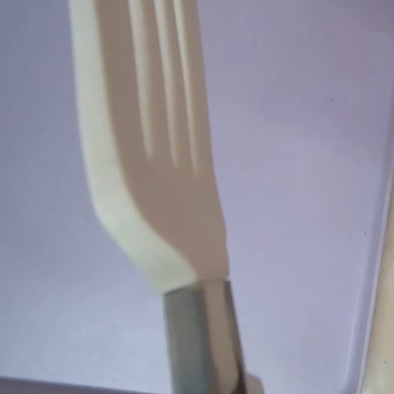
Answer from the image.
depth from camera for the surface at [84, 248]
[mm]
Approx. 271mm
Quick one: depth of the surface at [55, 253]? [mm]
Approx. 275mm
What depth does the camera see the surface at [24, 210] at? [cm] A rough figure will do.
Approx. 28cm
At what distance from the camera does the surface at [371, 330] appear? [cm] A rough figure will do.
Approx. 23cm
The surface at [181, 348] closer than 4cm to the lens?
No
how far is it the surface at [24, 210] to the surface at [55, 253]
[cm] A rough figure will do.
Approx. 3cm
